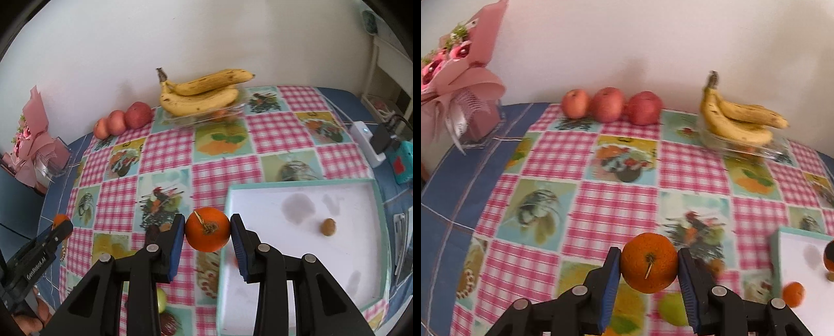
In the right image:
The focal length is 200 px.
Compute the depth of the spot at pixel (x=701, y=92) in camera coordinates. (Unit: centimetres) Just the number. 45
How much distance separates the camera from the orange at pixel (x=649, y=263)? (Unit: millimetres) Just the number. 100
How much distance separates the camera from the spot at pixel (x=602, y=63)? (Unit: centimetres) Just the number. 44
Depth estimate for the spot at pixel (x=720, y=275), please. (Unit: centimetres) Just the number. 22
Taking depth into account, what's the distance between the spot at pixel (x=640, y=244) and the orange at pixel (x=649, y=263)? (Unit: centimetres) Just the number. 1
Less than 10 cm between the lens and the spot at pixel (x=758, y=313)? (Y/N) Y.
